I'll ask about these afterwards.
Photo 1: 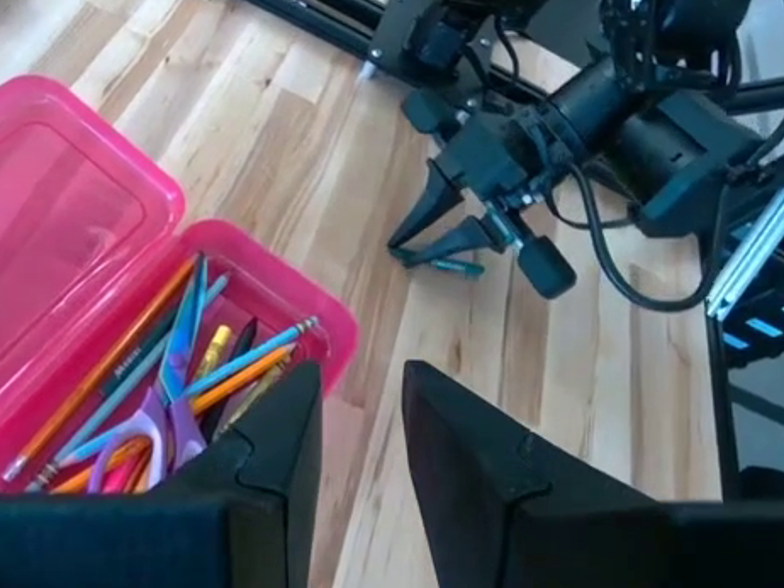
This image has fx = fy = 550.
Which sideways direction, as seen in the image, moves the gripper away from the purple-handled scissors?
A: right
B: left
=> A
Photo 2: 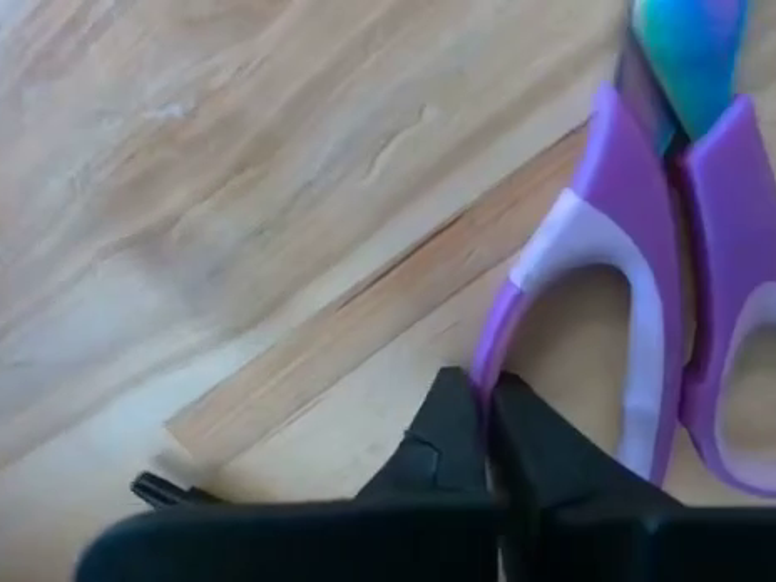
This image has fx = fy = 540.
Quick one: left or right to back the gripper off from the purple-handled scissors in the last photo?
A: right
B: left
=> B
